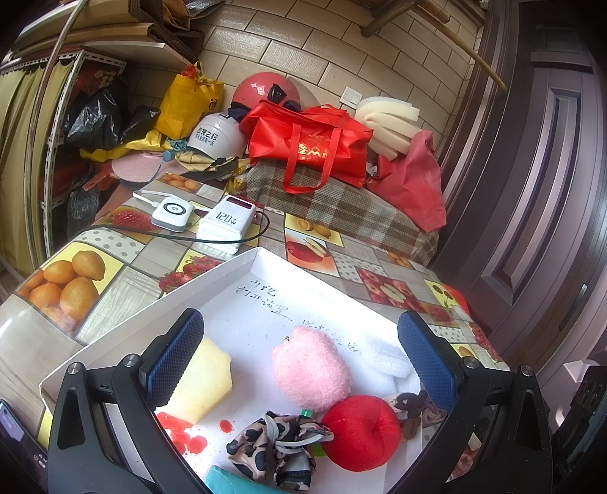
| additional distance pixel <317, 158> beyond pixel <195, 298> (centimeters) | 41.0 |
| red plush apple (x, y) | <362, 433> |
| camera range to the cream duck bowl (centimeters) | cream duck bowl not found |
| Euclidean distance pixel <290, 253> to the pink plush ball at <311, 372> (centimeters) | 28.0 |
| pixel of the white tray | <143, 323> |
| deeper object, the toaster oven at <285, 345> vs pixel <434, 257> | not in view |
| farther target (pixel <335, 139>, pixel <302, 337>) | pixel <335, 139> |
